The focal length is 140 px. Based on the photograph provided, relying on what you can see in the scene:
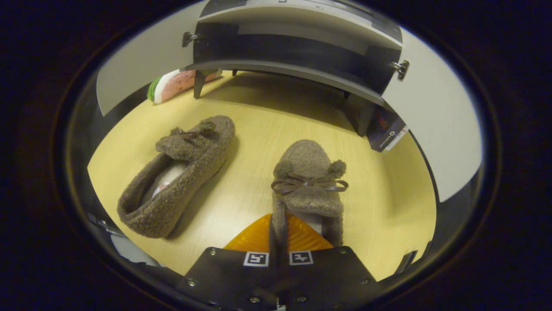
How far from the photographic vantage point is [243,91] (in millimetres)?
346

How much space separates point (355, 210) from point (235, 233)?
17.7 centimetres

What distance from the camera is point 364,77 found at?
0.31 metres

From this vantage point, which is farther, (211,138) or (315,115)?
(315,115)

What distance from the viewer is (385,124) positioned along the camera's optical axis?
0.22 metres

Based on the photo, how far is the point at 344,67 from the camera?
13.98 inches

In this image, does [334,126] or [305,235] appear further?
[334,126]

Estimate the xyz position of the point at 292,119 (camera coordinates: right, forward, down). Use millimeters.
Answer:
(35, 285, -94)

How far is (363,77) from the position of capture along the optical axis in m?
0.31

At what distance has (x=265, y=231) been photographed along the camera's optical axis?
0.337ft

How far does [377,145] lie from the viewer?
0.26m

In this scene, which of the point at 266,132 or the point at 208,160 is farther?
the point at 266,132

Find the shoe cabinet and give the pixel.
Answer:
(297, 52)

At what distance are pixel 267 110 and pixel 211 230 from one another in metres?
0.28

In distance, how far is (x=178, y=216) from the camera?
117 mm

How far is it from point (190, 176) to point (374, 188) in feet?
0.94

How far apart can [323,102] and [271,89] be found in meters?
0.16

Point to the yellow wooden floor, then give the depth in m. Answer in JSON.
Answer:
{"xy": [241, 129], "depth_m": 0.247}

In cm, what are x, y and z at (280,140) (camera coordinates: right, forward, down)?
(0.7, 24.3, -3.7)
